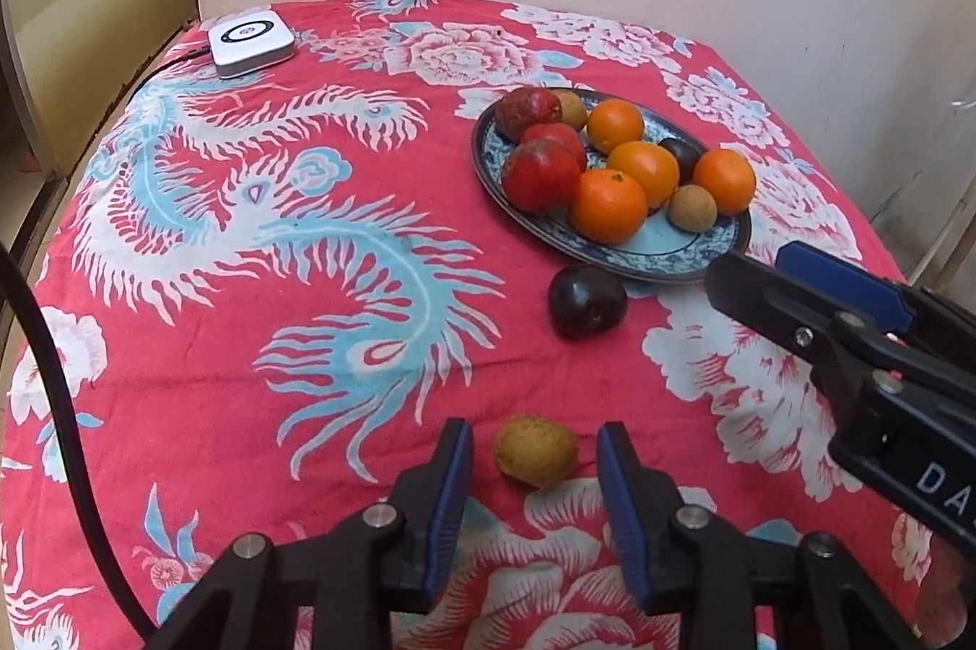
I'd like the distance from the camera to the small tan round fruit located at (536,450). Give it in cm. 11.9 cm
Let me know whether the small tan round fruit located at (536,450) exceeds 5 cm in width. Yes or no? No
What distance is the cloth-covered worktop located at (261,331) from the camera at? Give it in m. 0.136 m
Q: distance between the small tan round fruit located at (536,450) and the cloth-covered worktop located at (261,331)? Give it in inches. 4.1 in
